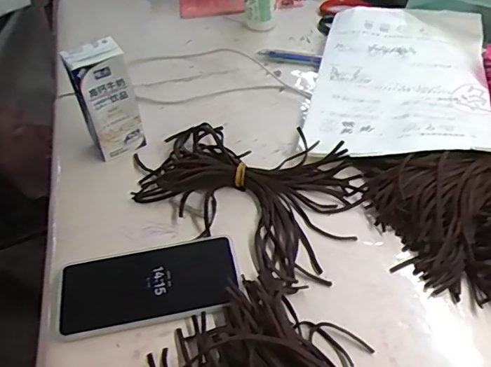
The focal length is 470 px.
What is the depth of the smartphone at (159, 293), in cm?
43.5
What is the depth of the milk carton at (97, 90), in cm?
52.2
